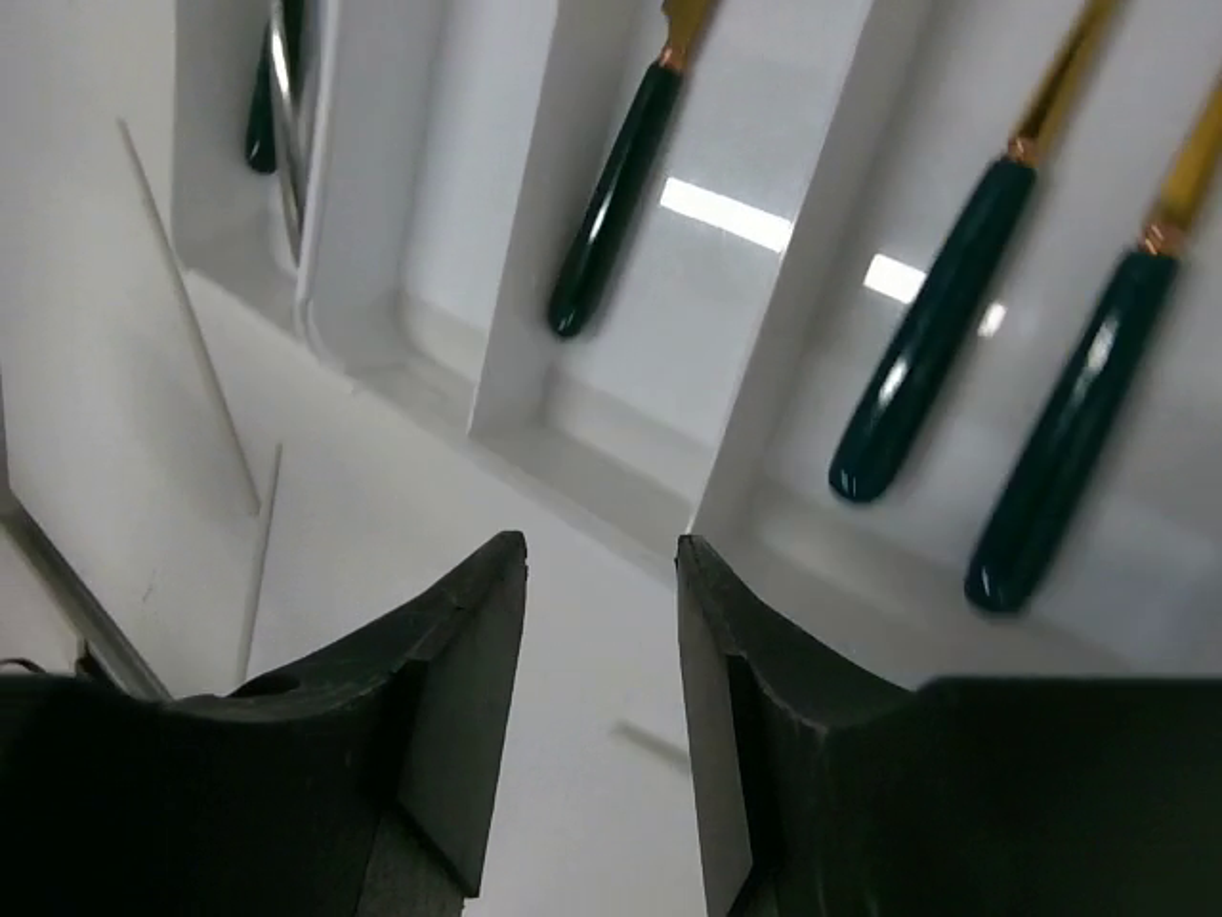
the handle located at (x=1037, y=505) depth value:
0.154m.
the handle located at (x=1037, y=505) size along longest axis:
0.078m.
